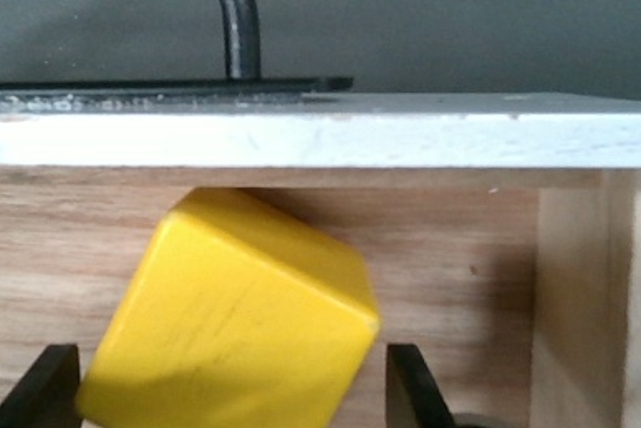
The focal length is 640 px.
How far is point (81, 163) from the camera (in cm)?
10.9
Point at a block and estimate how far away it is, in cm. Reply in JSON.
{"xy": [240, 337], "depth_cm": 12.9}
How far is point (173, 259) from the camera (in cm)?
12.8
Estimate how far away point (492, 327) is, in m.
0.17
